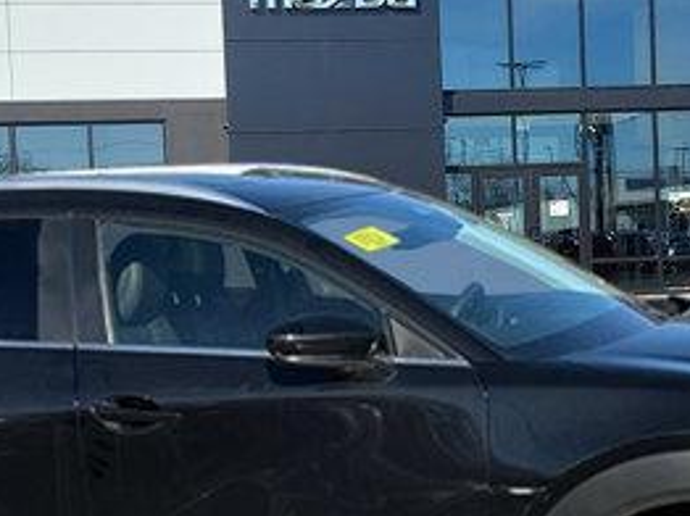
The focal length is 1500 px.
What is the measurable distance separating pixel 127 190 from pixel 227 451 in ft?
3.02

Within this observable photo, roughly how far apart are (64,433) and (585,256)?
928 inches

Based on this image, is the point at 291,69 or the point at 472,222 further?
the point at 291,69

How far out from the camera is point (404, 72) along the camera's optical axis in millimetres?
26829

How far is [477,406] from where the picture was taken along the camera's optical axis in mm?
3930

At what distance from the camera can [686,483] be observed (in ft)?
12.2

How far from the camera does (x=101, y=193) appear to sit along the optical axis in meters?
4.54

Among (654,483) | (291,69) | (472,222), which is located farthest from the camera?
(291,69)

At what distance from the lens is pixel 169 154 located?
86.3ft

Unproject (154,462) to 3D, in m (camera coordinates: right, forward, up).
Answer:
(-0.53, 4.14, -0.57)

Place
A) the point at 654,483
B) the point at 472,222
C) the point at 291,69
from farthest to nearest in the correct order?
1. the point at 291,69
2. the point at 472,222
3. the point at 654,483

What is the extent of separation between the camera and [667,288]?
27.3m

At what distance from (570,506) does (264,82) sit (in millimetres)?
22995

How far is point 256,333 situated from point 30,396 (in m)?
0.68

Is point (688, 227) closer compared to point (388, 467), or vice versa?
point (388, 467)

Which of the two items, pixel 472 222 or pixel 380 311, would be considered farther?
pixel 472 222

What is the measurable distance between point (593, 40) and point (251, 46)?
248 inches

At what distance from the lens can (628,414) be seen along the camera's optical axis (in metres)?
3.82

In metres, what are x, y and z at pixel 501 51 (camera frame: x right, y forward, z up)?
(2.86, 27.51, 3.75)

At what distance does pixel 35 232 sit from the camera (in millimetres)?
4563

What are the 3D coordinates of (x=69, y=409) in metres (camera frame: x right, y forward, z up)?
(-0.78, 4.25, -0.43)

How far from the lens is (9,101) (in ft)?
85.0

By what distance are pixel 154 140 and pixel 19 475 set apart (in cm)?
2252
